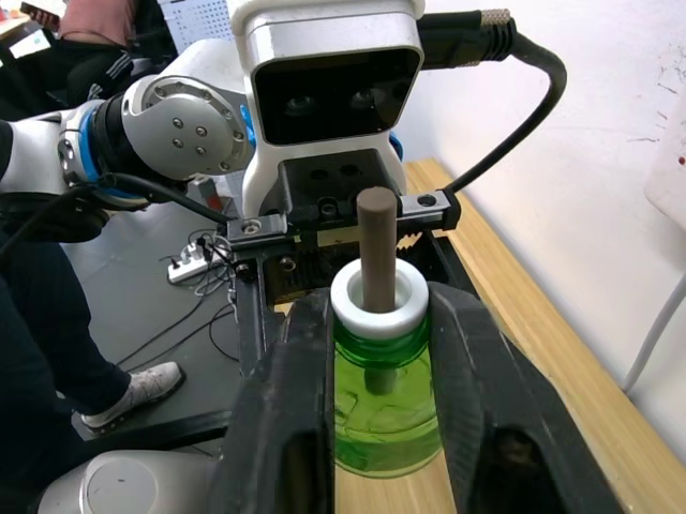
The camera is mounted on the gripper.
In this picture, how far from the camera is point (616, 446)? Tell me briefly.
The distance between the lens and point (616, 446) is 322 mm.
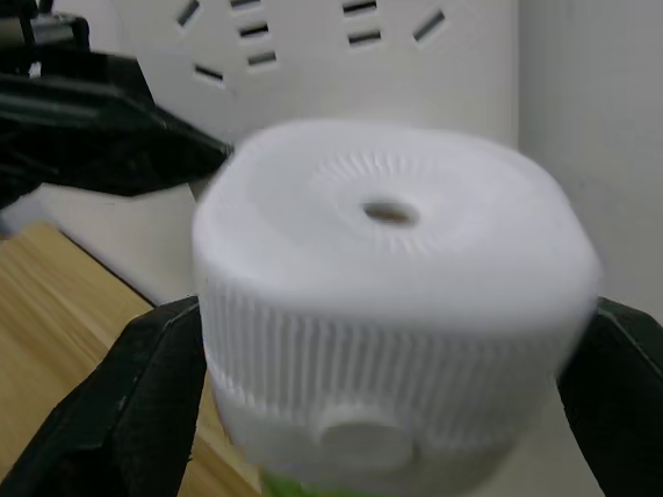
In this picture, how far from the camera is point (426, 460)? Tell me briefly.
The distance between the lens and point (426, 460) is 67 mm.
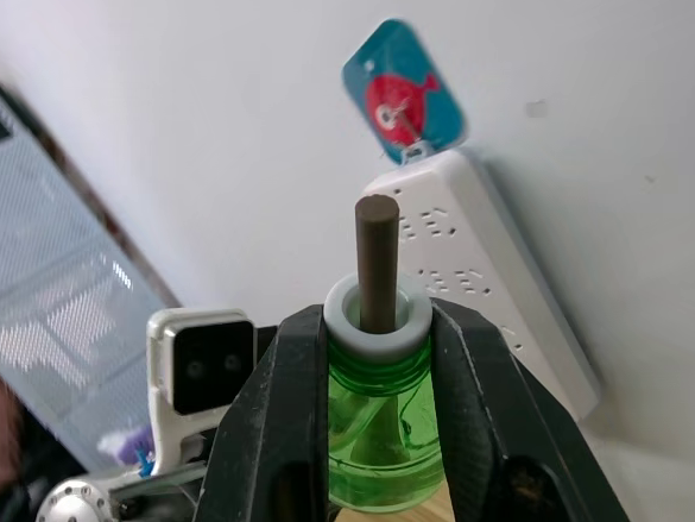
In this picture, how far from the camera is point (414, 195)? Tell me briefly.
The distance between the lens and point (414, 195) is 268 mm.
